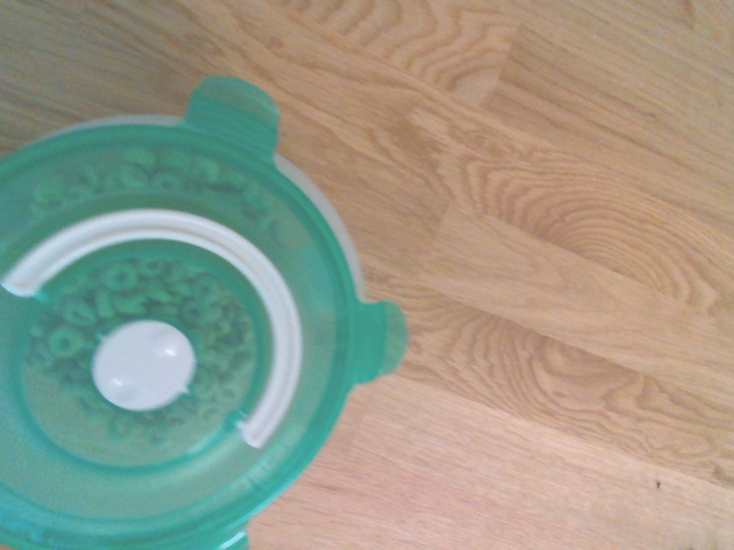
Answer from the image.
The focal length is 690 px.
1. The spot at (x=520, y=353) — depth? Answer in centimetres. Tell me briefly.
Looks like 40.5 cm.
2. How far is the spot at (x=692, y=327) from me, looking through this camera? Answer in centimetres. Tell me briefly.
Approximately 43.8 cm.
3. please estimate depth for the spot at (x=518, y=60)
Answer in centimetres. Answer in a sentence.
I'd estimate 38.5 cm.
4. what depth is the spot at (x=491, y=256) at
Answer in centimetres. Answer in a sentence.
I'd say 39.4 cm.
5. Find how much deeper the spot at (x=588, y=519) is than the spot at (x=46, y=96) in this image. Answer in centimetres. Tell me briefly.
Approximately 11.0 cm.
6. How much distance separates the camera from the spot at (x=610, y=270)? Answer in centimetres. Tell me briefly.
Maybe 41.8 cm.
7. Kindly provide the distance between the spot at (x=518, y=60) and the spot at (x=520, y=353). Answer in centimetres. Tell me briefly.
Somewhere around 16.6 cm.
